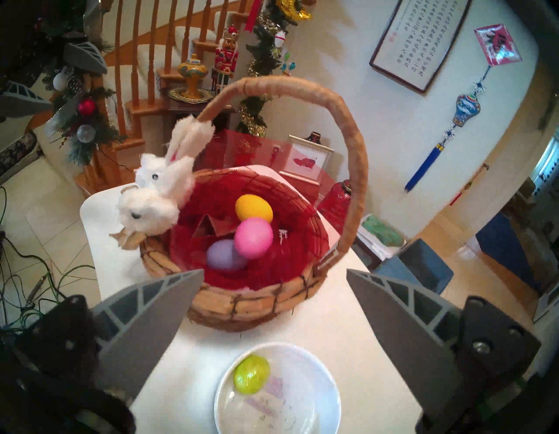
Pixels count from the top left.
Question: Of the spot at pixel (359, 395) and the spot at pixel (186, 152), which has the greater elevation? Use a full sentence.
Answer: Of the spot at pixel (359, 395) and the spot at pixel (186, 152), the spot at pixel (186, 152) is higher.

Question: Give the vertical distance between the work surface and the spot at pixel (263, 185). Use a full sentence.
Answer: The spot at pixel (263, 185) is 12 centimetres above the work surface.

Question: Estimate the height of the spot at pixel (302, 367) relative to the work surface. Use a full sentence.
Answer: Measured up from the work surface, the spot at pixel (302, 367) is at 3 centimetres.

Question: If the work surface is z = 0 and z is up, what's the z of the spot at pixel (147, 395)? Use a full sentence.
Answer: The spot at pixel (147, 395) is 0 centimetres above the work surface.

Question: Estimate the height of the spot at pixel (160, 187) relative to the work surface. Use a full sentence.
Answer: Relative to the work surface, the height of the spot at pixel (160, 187) is 17 centimetres.

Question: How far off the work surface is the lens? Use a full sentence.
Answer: The camera is 32 centimetres above the work surface.

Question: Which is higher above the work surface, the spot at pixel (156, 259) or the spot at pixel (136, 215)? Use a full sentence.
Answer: The one that's higher is the spot at pixel (136, 215).

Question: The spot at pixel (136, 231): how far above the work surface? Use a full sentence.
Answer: The spot at pixel (136, 231) is 13 centimetres above the work surface.

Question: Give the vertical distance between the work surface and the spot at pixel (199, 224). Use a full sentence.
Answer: The spot at pixel (199, 224) is 10 centimetres above the work surface.

